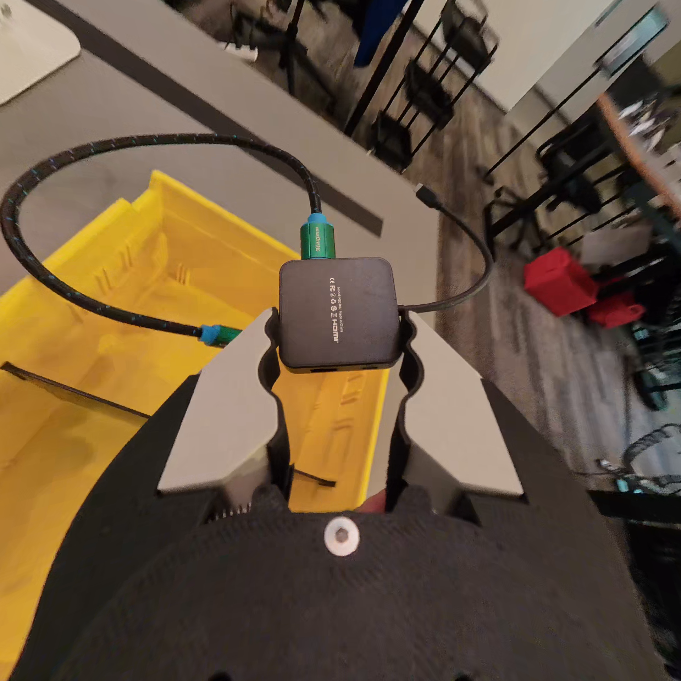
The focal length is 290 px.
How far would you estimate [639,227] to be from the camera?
2382 millimetres

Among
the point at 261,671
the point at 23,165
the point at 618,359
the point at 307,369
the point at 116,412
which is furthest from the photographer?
the point at 618,359

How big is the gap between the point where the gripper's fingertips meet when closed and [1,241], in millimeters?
281

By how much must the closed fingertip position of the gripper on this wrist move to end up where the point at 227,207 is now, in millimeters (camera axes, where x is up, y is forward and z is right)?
(142, 184, -134)

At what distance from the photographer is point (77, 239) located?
0.158 m

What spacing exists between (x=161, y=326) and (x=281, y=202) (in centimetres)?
29.8

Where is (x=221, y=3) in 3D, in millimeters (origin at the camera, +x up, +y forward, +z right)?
(1943, 1648, -687)

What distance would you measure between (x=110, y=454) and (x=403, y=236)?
0.468 m

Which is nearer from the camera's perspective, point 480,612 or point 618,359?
point 480,612

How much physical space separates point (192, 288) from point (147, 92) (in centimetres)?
26.8

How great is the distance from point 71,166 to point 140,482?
0.353 metres

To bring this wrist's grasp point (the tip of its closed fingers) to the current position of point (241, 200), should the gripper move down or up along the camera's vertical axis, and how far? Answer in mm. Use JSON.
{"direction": "up", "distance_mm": 157}

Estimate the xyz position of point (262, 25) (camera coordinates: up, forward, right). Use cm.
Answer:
(163.5, 148.2, -40.6)

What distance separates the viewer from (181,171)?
324 mm

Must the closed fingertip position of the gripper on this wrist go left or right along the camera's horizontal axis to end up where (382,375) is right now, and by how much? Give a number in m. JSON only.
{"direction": "right", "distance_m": 0.033}

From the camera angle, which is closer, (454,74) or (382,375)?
(382,375)

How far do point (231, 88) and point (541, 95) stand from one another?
538.7cm

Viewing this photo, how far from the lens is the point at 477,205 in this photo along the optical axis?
2365 millimetres

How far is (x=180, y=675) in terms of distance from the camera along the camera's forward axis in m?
0.036

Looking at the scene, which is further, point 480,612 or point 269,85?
point 269,85

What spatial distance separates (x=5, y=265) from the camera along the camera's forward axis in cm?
21.9

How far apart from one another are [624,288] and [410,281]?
115.82 inches

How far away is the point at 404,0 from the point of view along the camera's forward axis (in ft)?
4.548

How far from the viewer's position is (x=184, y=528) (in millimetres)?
54

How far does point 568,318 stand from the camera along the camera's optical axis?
7.915 feet

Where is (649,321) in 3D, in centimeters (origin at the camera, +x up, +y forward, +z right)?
(17.3, 260.5, 281.6)

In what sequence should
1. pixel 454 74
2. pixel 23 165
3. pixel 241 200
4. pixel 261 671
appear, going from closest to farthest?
1. pixel 261 671
2. pixel 23 165
3. pixel 241 200
4. pixel 454 74
